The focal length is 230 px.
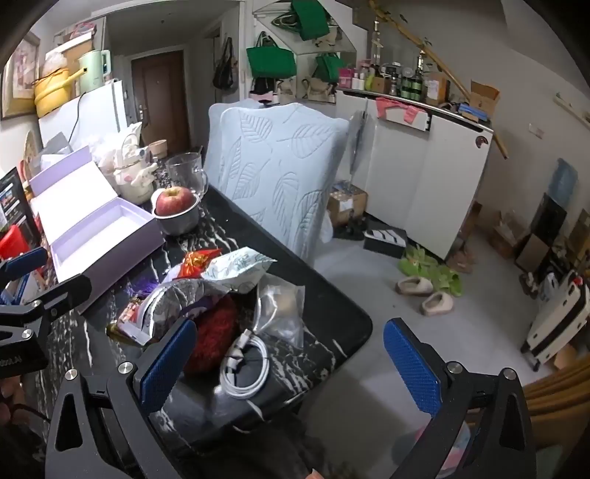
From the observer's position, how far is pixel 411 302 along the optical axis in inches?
45.38

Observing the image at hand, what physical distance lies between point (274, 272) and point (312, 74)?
2.51 meters

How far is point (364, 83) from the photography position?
1.25 metres

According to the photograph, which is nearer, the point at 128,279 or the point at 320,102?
the point at 128,279

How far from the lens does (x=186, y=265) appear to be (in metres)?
0.26

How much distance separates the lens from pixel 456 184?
3.509 feet

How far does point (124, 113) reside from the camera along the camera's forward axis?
762 millimetres

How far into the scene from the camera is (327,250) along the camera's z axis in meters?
1.50

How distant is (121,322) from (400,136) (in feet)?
5.21

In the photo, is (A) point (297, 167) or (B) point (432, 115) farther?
(B) point (432, 115)

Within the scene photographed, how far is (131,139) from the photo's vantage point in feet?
1.39

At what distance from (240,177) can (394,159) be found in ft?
3.84

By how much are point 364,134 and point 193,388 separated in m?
1.69

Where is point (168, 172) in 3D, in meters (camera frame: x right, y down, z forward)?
(-0.272, -0.177, 0.435)

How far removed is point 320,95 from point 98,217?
245.2 cm

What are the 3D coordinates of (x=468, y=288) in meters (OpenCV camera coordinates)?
(1.224, 0.256, 1.199)

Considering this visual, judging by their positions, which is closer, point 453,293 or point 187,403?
point 187,403

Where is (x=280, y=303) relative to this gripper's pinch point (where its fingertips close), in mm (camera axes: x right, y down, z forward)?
(-13, 21, 122)

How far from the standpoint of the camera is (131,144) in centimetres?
42.8

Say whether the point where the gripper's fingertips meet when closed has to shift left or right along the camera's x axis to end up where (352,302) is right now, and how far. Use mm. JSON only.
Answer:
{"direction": "right", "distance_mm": 84}

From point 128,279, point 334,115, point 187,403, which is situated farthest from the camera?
point 334,115

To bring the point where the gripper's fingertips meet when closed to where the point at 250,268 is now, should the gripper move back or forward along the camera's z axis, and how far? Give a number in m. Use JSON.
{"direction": "forward", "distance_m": 0.125}

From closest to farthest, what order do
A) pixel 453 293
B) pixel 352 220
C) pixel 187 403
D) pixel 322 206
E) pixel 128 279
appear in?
pixel 187 403, pixel 128 279, pixel 322 206, pixel 453 293, pixel 352 220

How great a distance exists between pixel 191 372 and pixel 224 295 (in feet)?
0.30

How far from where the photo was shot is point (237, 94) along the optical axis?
70.23 inches

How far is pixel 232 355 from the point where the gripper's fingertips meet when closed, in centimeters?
13.5

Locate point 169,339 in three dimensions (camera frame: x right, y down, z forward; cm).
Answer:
(-5.3, 3.8, 8.4)
